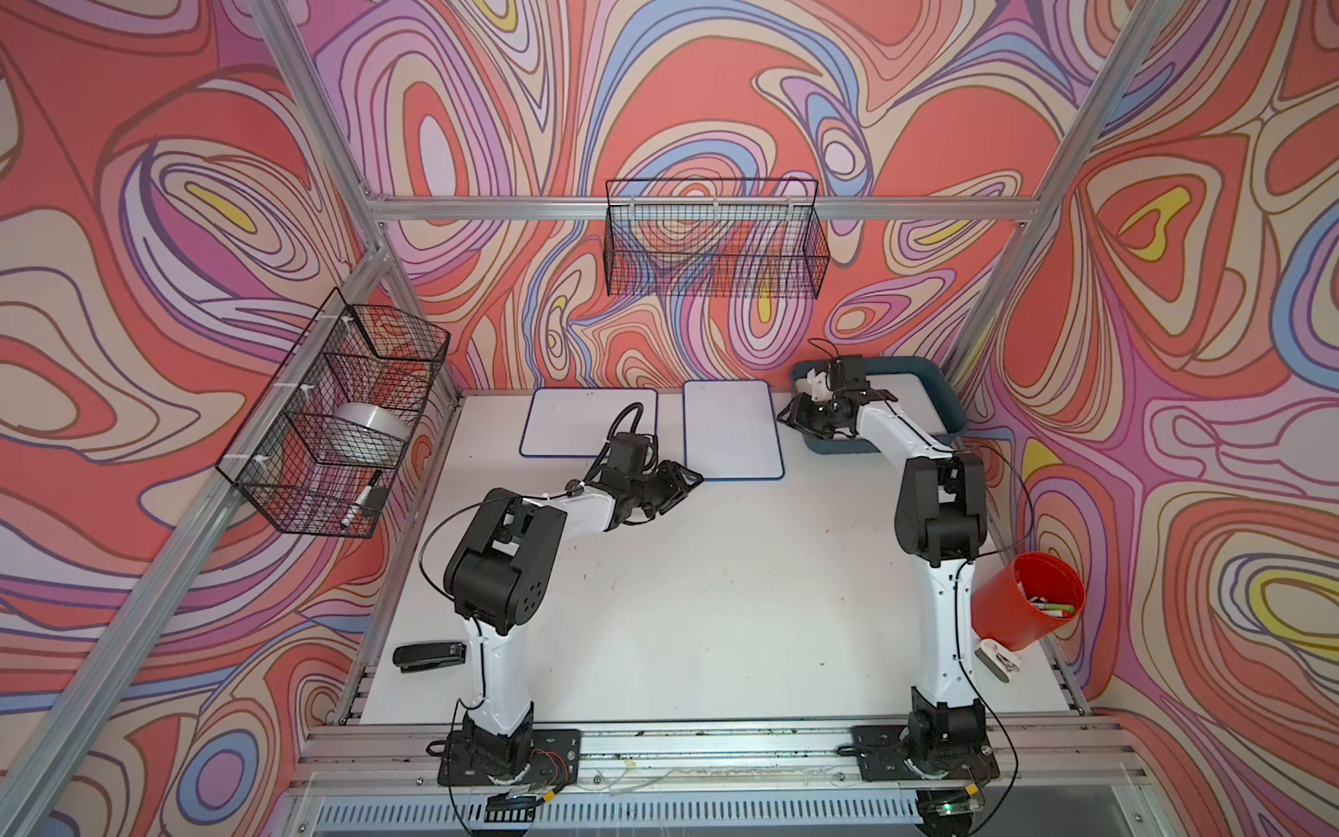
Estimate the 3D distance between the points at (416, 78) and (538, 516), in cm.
71.3
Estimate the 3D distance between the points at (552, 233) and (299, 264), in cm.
40.9
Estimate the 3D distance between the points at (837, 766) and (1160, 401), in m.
0.679
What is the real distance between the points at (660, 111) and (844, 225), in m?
0.394
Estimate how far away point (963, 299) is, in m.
1.085
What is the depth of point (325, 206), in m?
0.823
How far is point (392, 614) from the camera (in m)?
0.892
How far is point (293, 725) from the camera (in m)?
0.739
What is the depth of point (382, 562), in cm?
98.3
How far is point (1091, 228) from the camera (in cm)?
81.7
